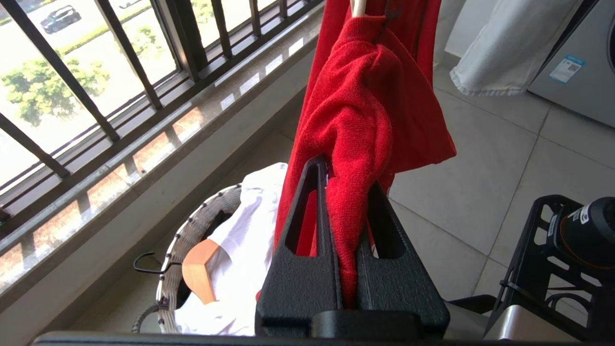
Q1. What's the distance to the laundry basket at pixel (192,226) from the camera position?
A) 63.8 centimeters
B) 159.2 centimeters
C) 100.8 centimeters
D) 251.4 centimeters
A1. A)

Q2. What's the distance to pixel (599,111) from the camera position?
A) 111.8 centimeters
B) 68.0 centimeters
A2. A)

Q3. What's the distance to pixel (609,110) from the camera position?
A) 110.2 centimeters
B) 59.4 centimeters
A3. A)

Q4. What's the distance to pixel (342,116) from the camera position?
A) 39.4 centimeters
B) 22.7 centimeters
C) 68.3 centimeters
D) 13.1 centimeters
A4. D)

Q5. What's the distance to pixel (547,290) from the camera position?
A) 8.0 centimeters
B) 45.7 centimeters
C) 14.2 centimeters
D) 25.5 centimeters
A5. B)

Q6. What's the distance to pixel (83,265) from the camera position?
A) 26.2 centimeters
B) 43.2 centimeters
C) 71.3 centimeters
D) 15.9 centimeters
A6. C)

